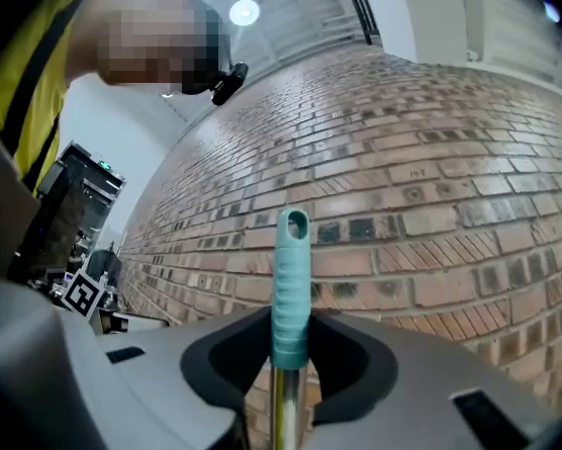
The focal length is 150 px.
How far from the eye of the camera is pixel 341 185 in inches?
13.14

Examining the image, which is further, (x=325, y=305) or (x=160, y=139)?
(x=160, y=139)

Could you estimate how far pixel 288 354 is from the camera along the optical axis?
8.4 cm

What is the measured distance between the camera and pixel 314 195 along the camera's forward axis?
0.358m

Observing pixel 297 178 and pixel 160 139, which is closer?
pixel 297 178

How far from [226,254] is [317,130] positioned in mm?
506

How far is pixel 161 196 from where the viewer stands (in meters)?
1.352

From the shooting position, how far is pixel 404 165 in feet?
0.887

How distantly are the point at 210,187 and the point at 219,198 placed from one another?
161 millimetres

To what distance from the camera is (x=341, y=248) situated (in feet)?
0.887

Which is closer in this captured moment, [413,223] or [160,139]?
[413,223]

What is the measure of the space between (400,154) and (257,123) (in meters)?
0.814

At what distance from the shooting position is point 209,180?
2.472 feet

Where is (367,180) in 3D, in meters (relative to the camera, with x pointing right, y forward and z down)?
(0.191, 0.304, -0.101)

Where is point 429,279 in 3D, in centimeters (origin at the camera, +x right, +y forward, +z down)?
(23.0, 16.9, 8.4)

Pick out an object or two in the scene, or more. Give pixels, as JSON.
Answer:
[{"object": "brick wall", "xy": [442, 178]}, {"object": "shiny metal shaft", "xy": [283, 421]}, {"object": "teal grip", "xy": [292, 279]}]

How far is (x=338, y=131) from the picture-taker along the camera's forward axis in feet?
1.412

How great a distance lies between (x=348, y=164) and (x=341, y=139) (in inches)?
4.75
